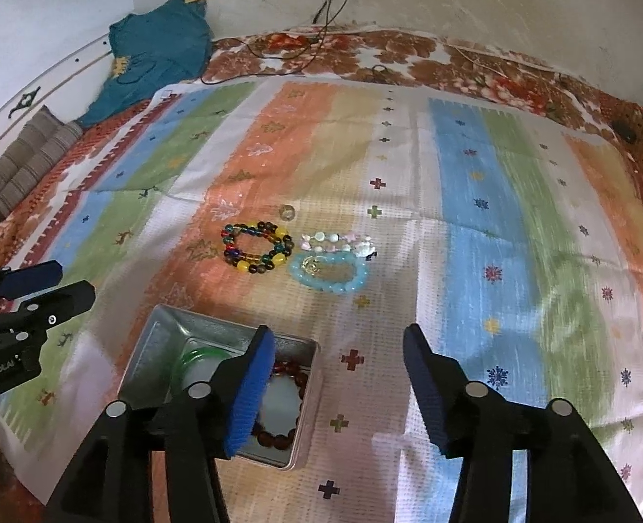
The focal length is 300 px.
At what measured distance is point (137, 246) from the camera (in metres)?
0.328

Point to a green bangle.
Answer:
[193, 357]

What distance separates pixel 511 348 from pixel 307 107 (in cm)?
49.8

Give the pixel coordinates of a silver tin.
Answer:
[159,337]

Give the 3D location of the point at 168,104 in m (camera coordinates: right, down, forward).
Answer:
(-0.386, -0.386, 0.602)

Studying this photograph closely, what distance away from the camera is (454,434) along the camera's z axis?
0.062 metres

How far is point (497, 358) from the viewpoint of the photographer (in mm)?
228

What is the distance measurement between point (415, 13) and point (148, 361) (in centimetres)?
98.5

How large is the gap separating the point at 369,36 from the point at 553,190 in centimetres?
66.4

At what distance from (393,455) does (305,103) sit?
555 millimetres

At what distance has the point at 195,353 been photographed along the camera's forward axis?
0.244m

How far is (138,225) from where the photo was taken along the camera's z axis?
0.350m

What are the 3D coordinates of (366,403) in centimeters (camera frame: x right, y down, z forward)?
(3.4, 11.1, 21.5)

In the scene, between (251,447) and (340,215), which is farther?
(340,215)

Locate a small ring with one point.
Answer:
(287, 211)

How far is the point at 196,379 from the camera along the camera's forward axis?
232mm

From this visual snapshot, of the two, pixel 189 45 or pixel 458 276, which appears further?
pixel 189 45

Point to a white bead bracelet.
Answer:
(340, 242)

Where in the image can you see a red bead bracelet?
(291, 374)

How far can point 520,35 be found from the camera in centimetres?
54.0

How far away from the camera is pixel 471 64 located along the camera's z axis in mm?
587

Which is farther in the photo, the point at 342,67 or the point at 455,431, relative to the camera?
the point at 342,67

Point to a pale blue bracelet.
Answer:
(330, 274)
